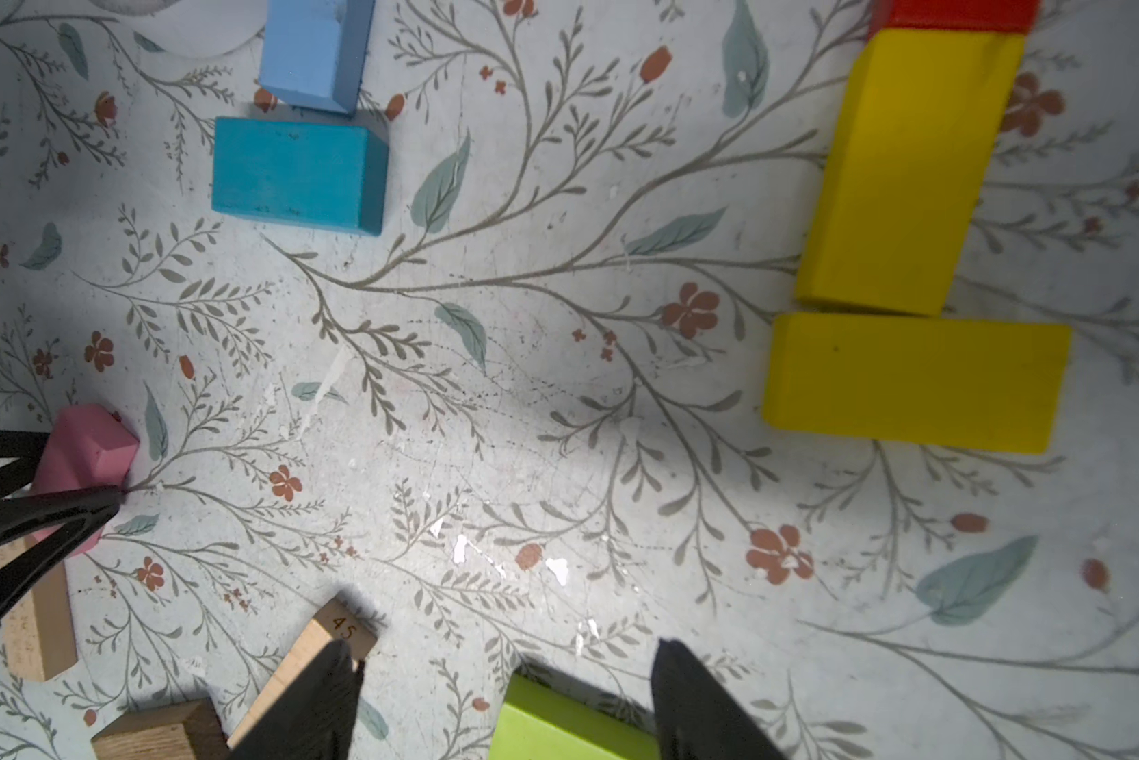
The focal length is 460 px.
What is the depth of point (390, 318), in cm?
16.8
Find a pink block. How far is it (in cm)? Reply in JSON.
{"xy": [88, 454], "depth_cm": 18.6}
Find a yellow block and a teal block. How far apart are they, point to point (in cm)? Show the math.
Yellow block: pixel (932, 81), depth ≈ 11.0 cm
Teal block: pixel (293, 172), depth ≈ 15.4 cm
Gap in the image plane ≈ 17.4 cm
Depth gap = 15.4 − 11.0 = 4.4 cm
Distance = √(gap in the image plane² + depth gap²) = √(17.4² + 4.4²) = 17.9 cm
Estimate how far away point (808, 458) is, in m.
0.14
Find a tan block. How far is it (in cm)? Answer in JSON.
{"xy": [156, 748], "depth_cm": 20.3}
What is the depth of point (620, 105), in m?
0.14
